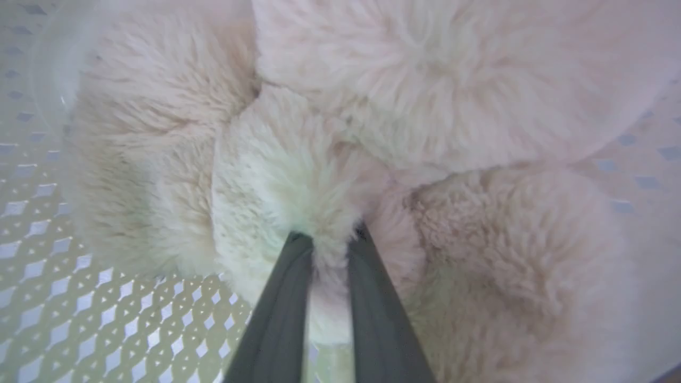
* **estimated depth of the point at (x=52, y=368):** 9.7 cm
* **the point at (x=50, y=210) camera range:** 12.4 cm
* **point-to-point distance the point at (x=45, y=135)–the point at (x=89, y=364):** 12.0 cm
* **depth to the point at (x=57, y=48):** 12.5 cm
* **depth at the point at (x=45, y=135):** 13.3 cm
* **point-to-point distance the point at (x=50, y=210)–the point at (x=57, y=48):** 8.4 cm
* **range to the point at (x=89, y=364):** 10.9 cm
